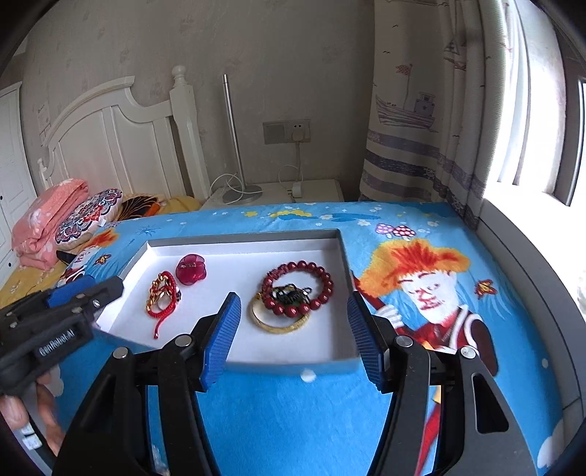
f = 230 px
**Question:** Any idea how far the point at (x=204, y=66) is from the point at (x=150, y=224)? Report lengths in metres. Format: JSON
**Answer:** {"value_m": 0.687}

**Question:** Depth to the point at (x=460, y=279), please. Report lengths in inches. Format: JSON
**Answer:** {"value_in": 8.9}

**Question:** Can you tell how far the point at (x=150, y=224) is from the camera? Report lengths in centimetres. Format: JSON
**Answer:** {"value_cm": 38.9}

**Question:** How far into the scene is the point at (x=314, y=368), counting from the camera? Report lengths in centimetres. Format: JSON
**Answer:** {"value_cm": 15.4}

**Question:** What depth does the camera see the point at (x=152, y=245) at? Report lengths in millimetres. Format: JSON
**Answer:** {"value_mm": 306}

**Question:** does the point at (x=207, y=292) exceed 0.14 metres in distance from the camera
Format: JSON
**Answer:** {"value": true}

